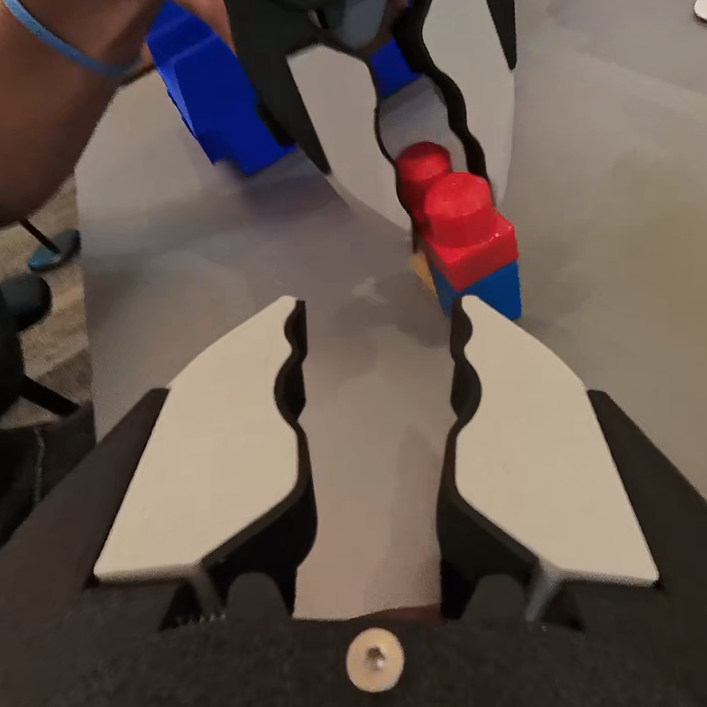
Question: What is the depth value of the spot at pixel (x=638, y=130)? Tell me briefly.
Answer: The depth of the spot at pixel (x=638, y=130) is 0.272 meters.

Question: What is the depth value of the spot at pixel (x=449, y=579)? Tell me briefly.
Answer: The depth of the spot at pixel (x=449, y=579) is 0.176 meters.

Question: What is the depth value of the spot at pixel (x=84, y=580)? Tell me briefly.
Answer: The depth of the spot at pixel (x=84, y=580) is 0.064 meters.

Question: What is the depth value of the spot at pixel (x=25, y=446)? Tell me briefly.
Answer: The depth of the spot at pixel (x=25, y=446) is 0.379 meters.

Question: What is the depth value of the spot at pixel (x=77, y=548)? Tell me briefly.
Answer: The depth of the spot at pixel (x=77, y=548) is 0.067 meters.

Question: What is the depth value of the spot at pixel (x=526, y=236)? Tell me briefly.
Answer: The depth of the spot at pixel (x=526, y=236) is 0.256 meters.

